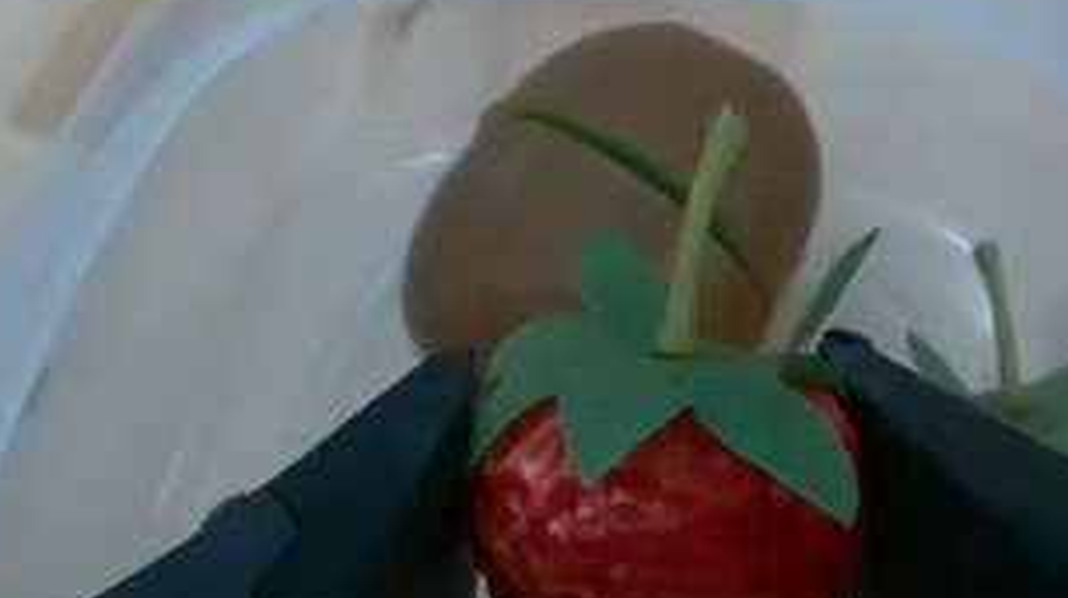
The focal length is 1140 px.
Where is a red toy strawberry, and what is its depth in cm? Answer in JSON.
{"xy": [670, 484], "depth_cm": 8.1}
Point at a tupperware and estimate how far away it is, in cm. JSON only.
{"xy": [180, 330], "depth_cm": 20.5}
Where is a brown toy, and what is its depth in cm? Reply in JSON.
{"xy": [639, 82], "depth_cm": 15.1}
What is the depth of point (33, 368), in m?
0.207
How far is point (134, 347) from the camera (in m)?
0.205
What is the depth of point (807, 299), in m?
0.189
